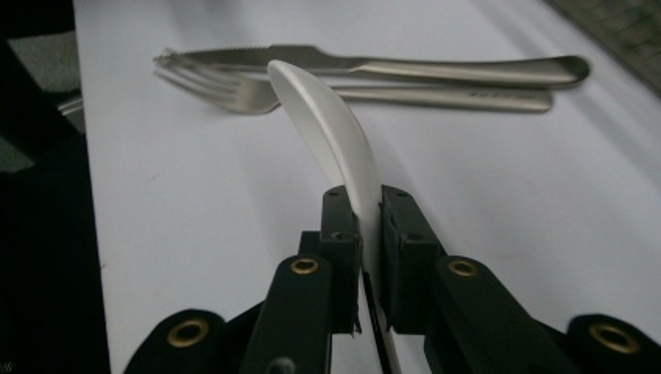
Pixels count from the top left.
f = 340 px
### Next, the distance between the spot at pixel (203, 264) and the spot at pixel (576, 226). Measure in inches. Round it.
6

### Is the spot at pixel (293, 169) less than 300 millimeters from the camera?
yes

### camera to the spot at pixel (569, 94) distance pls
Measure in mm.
159

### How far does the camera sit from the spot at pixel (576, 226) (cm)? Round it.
13

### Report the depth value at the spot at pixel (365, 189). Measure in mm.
98

